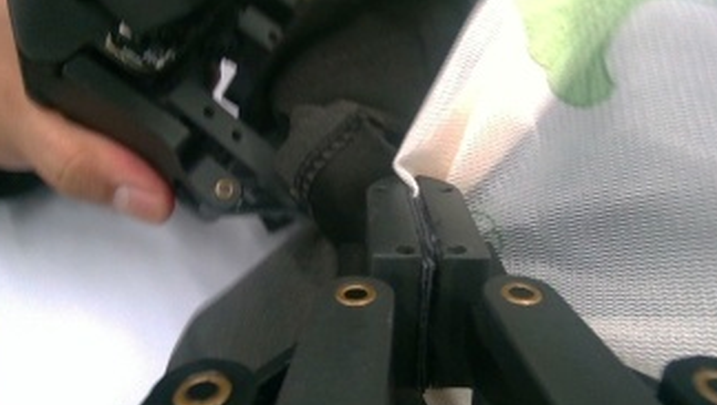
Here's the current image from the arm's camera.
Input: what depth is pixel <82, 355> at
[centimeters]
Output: 19.0
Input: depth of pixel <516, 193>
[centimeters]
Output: 15.7
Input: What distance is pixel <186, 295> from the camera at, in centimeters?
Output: 20.5
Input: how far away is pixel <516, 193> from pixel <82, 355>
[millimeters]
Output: 174
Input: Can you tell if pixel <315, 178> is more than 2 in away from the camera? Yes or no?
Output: yes
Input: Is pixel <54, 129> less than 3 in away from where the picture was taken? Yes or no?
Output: no
